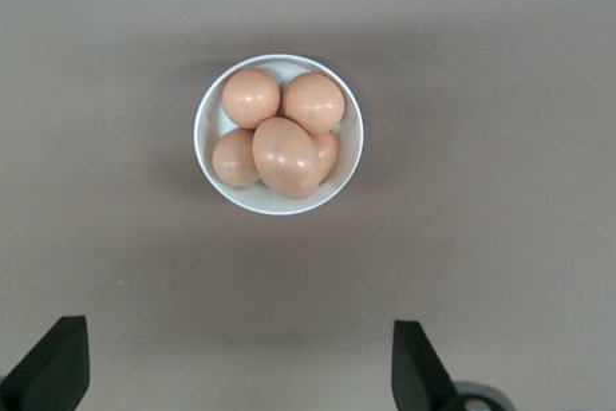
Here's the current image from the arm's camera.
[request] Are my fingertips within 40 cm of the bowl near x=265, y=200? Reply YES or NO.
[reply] YES
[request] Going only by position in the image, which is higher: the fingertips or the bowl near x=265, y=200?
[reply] the bowl near x=265, y=200
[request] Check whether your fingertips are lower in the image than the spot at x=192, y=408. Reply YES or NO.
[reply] NO
